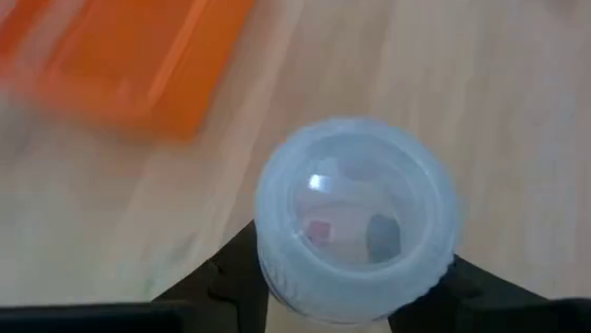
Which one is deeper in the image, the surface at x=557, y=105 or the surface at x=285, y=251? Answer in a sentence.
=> When the surface at x=285, y=251 and the surface at x=557, y=105 are compared by camera distance, the farther is the surface at x=557, y=105.
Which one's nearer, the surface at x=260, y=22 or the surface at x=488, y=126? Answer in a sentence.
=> Comparing how far the surface at x=260, y=22 and the surface at x=488, y=126 are from the camera, the nearer is the surface at x=488, y=126.
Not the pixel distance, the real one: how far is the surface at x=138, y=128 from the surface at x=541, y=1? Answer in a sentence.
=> The straight-line distance between the surface at x=138, y=128 and the surface at x=541, y=1 is 0.221 m.
